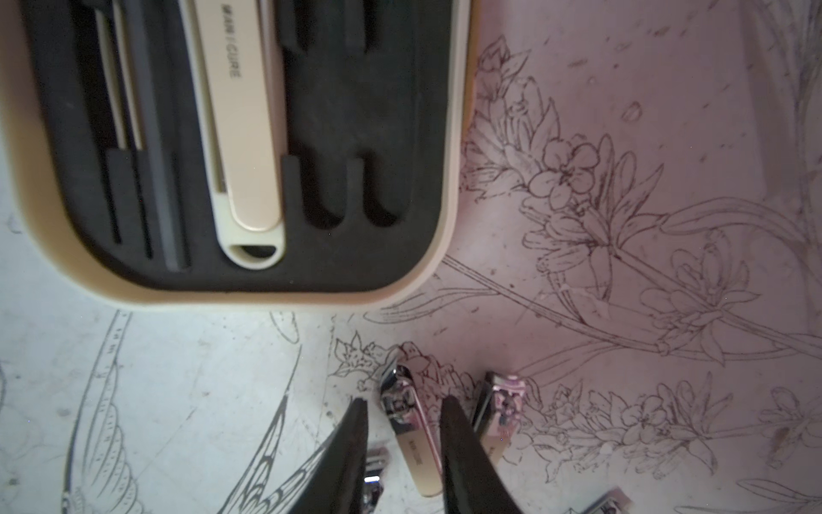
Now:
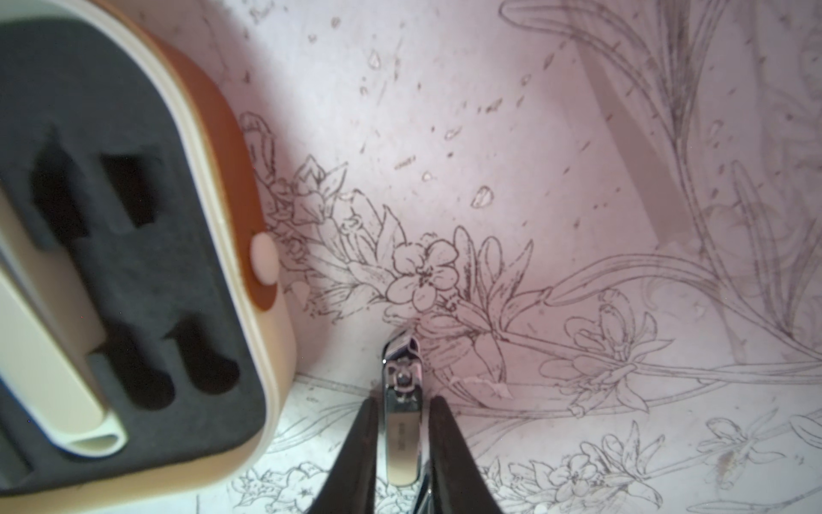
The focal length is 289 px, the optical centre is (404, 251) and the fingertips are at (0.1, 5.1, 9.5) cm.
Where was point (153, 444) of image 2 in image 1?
[307, 266]
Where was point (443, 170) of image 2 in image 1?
[606, 78]
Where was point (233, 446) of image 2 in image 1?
[379, 286]
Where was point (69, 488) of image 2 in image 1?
[216, 292]
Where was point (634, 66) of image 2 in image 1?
[779, 26]
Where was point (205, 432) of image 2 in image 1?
[358, 266]
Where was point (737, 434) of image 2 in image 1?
[796, 410]
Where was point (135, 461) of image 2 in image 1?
[285, 279]
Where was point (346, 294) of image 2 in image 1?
[494, 175]
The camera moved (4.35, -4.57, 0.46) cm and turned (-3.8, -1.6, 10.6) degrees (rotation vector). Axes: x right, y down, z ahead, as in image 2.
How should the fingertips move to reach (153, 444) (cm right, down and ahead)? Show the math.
Match in image 1: (307, 266)
Lens distortion: small
Without the rotation = (307, 266) rotated by (3.8, 1.6, -10.6) degrees = (319, 264)
Parallax in y = 264 - 444 = -180 px
Pixels from centre = 264 - 251 = 13 px
Depth = (focal length × move down - pixels from centre × move ahead) / parallax = (289 × (-4.57) - 13 × 0.46) / (-180) = (-1320.73 - 5.98) / (-180) = -1326.71 / (-180) = 7.4 cm
Right of the camera ≈ -6.4 cm
Down from the camera ≈ 4.6 cm
From the fingertips = (right, down, depth) - fingertips = (-6.4, 4.6, 7.4) - (0.1, 5.1, 9.5) = (-6.5, -0.5, -2.1) cm
Is that point where the fingertips would close? no
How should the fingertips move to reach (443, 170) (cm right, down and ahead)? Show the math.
Match in image 1: (606, 78)
Lens distortion: small
Without the rotation = (606, 78) rotated by (3.8, 1.6, -10.6) degrees = (589, 9)
Parallax in y = 9 - 170 = -161 px
Pixels from centre = 9 - 251 = -242 px
Depth = (focal length × move down - pixels from centre × move ahead) / parallax = (289 × (-4.57) - (-242) × 0.46) / (-161) = (-1320.73 - (-111.32)) / (-161) = -1209.41 / (-161) = 7.5 cm
Right of the camera = (x - centre x) × depth / focal length = (443 - 404) × 7.5 / 289 = 1.0 cm
Down from the camera = (y - centre y) × depth / focal length = (170 - 251) × 7.5 / 289 = -2.1 cm
From the fingertips = (right, down, depth) - fingertips = (1.0, -2.1, 7.5) - (0.1, 5.1, 9.5) = (0.9, -7.2, -2.0) cm
Is that point where the fingertips would close? no
